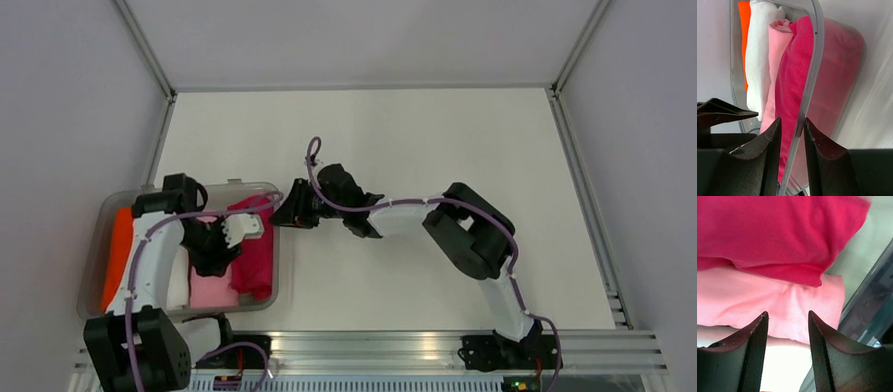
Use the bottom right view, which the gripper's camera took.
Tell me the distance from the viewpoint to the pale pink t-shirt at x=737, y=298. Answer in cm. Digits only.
18.2
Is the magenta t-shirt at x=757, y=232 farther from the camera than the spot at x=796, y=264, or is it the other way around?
spot at x=796, y=264
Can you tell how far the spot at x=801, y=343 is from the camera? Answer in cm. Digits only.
22.1
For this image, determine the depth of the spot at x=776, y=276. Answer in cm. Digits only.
16.8
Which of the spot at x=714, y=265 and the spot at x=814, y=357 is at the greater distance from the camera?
spot at x=714, y=265
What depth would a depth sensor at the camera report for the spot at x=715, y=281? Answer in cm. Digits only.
16.9
